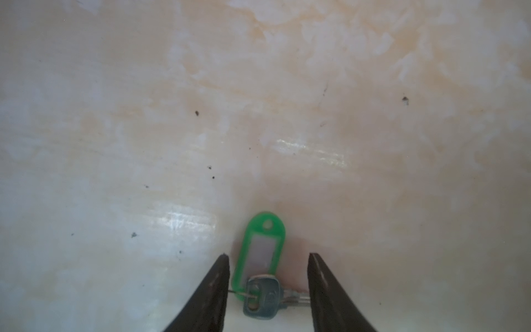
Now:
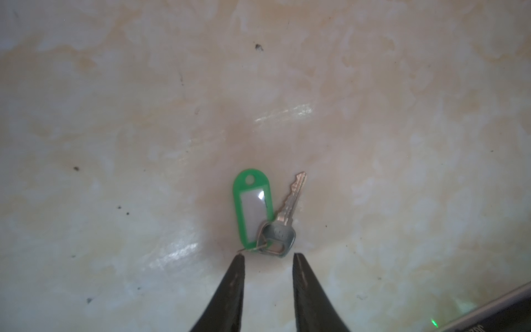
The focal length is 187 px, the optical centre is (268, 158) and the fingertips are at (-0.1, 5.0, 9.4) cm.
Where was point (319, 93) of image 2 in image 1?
[439, 171]
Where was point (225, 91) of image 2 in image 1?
[357, 121]
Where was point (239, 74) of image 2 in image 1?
[377, 114]
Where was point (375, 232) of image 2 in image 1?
out of view
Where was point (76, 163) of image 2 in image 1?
[199, 108]
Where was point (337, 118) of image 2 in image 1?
[443, 204]
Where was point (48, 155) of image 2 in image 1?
[182, 89]
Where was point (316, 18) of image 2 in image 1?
[469, 104]
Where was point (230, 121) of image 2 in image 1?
[347, 150]
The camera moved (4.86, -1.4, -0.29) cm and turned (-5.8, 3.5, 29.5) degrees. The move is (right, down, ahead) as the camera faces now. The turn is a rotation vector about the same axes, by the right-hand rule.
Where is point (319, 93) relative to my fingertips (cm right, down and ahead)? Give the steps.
Same point in image 1: (439, 171)
Lens distortion: small
Without the rotation = (439, 171) rotated by (5.8, -3.5, -29.5) degrees = (403, 72)
Shift in x = 403 − 319 = 84 px
Pixels from centre = 403 − 268 = 135 px
Depth = (focal length × move right − pixels from centre × move ahead) ÷ shift = (187 × 4.86 − 135 × (-0.29)) ÷ 84 = (908.82 − (-39.15)) ÷ 84 = 947.97 ÷ 84 = 11.3 cm
Right of the camera ≈ 3.1 cm
Down from the camera ≈ -3.7 cm
Offset = (right, down, depth) − fingertips = (3.1, -3.7, 11.3) − (-0.1, 5.0, 9.4) = (3.2, -8.7, 1.9) cm
If I closed now, would that point be between the fingertips? no
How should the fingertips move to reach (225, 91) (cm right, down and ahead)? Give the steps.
Same point in image 1: (357, 121)
Lens distortion: small
Without the rotation = (357, 121) rotated by (5.8, -3.5, -29.5) degrees = (312, 66)
Shift in x = 312 − 225 = 87 px
Pixels from centre = 312 − 268 = 44 px
Depth = (focal length × move right − pixels from centre × move ahead) ÷ shift = (187 × 4.86 − 44 × (-0.29)) ÷ 87 = (908.82 − (-12.76)) ÷ 87 = 921.58 ÷ 87 = 10.6 cm
Right of the camera ≈ -2.4 cm
Down from the camera ≈ -3.6 cm
Offset = (right, down, depth) − fingertips = (-2.4, -3.6, 10.6) − (-0.1, 5.0, 9.4) = (-2.3, -8.6, 1.2) cm
If I closed now, would that point be between the fingertips? no
